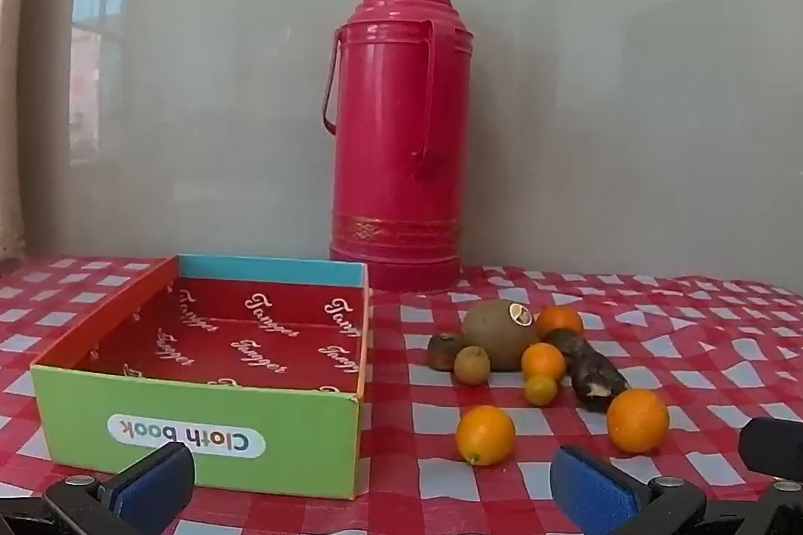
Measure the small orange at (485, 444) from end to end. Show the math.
True size: about 3.3 cm
Endpoints: (485, 405), (485, 467)
Apparent size = 467 - 405 = 62 px
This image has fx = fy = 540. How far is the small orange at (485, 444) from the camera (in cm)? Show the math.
Distance = focal length * true size / apparent size = 540 * 3.3 / 62 = 28.7 cm
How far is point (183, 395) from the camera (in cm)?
22.7
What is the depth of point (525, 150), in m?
0.667
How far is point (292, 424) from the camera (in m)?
0.231
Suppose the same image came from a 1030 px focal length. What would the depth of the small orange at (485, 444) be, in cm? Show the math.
Distance = focal length * true size / apparent size = 1030 * 3.3 / 62 = 54.8 cm
